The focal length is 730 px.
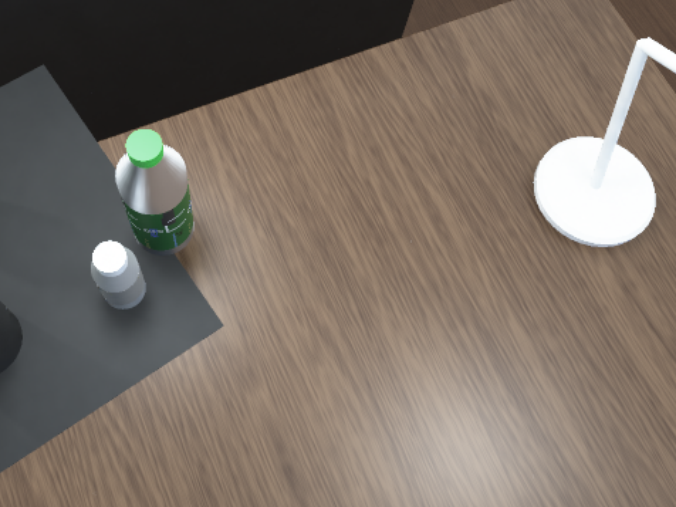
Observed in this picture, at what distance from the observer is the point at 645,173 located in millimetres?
830

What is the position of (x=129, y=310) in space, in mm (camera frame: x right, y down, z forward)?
(-210, 57, 719)

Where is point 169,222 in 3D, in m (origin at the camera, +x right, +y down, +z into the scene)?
(-0.158, -0.029, 0.671)

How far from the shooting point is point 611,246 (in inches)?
31.82

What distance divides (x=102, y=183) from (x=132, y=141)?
0.633 ft

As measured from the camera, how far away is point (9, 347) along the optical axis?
0.660 m

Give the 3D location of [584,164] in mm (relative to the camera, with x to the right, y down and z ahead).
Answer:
(262, -97, 825)

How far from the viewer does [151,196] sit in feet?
2.041

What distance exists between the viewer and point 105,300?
716mm

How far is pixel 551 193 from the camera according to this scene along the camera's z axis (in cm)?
80.7

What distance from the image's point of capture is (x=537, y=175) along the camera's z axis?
2.684 ft

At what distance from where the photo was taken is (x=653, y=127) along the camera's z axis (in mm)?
875

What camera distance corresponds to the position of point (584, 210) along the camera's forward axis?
805 millimetres

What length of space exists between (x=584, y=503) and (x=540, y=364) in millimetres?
132
